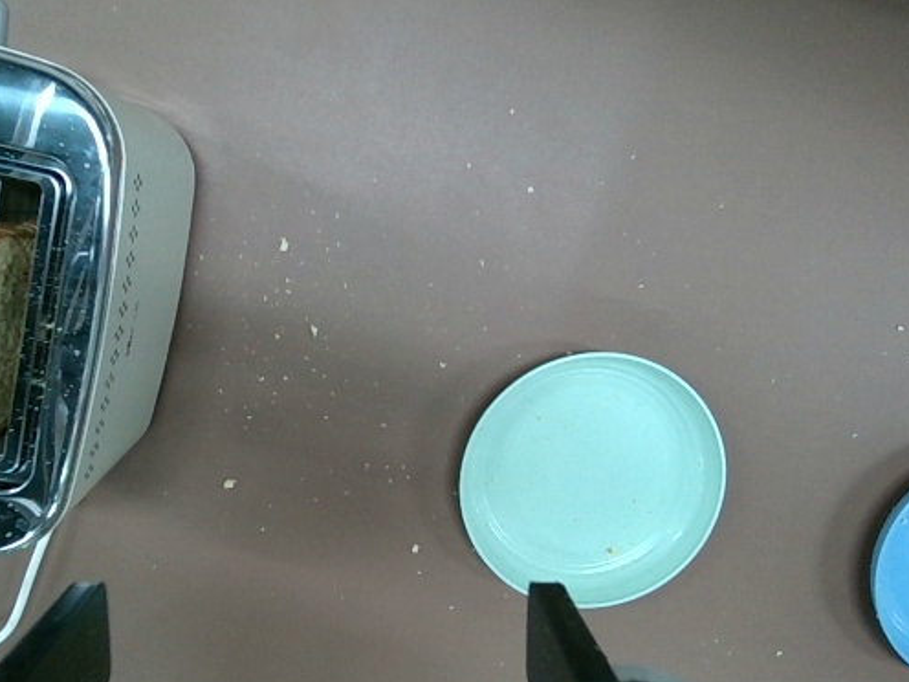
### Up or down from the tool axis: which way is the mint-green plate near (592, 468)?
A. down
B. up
A. down

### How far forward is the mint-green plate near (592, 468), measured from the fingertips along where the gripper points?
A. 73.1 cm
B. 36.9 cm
B. 36.9 cm

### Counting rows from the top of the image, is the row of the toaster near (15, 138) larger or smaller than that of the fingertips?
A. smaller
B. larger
A. smaller

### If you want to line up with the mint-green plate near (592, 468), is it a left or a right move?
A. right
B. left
A. right

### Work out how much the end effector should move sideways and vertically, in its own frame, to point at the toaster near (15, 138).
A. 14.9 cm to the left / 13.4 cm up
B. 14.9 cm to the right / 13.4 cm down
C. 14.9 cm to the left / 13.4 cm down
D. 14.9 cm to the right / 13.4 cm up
A. 14.9 cm to the left / 13.4 cm up

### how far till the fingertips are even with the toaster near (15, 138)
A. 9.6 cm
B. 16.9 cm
B. 16.9 cm

